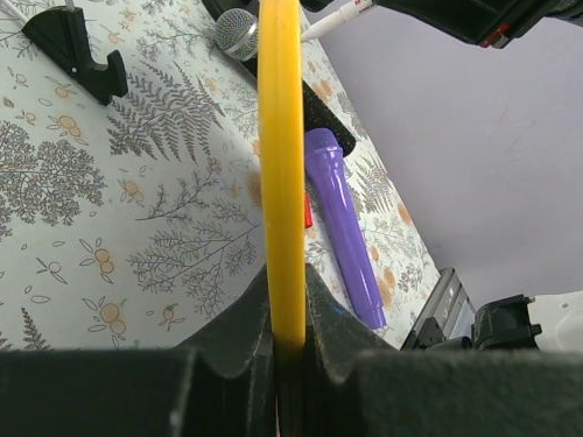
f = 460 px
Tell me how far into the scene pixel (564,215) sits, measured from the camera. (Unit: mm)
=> 705 mm.
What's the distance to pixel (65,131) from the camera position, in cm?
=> 30.3 cm from the camera.
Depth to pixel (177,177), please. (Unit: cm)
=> About 37.0 cm from the camera.
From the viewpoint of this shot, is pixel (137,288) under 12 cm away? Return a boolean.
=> False
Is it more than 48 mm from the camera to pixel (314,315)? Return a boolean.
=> True
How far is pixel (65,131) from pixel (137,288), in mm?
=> They're about 115 mm apart.
